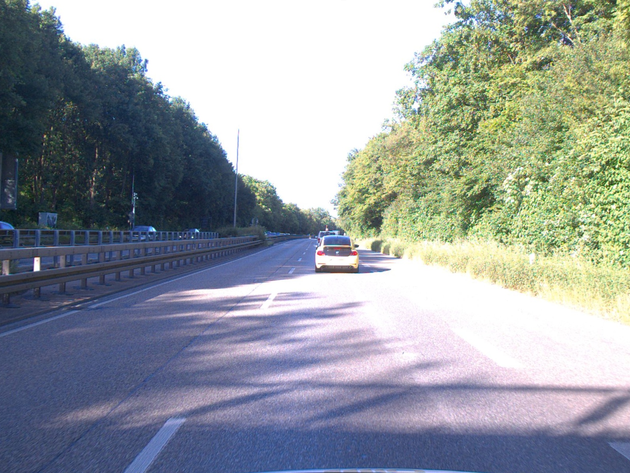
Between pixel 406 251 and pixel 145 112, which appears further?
pixel 145 112

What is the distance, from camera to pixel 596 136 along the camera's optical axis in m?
19.5

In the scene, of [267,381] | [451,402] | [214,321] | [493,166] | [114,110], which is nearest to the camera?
[451,402]

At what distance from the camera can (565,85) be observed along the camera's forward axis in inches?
839

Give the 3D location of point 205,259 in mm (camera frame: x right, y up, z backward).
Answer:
(-5675, -1143, -33300)

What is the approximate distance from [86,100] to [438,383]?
181 feet

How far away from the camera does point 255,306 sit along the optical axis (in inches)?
536

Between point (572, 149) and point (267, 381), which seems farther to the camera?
point (572, 149)

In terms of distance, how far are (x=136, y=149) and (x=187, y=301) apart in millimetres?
69315

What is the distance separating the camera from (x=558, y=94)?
2998 cm

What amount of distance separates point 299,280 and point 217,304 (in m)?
7.38

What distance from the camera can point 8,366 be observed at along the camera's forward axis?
747 cm

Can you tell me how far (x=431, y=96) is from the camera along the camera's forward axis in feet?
134

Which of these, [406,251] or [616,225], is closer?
[616,225]

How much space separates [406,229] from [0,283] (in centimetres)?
5837

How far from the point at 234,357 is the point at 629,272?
9.78 meters

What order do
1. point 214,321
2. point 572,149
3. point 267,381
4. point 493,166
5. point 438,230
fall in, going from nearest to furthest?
point 267,381 → point 214,321 → point 572,149 → point 493,166 → point 438,230

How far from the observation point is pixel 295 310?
509 inches

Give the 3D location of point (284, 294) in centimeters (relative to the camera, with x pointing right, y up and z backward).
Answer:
(-77, -141, -1641)

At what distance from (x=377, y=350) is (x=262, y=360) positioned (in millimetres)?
1665

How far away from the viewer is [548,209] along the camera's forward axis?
75.2 ft

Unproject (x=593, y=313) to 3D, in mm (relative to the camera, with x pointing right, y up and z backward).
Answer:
(5765, -1517, -12963)

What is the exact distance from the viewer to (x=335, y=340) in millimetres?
9393
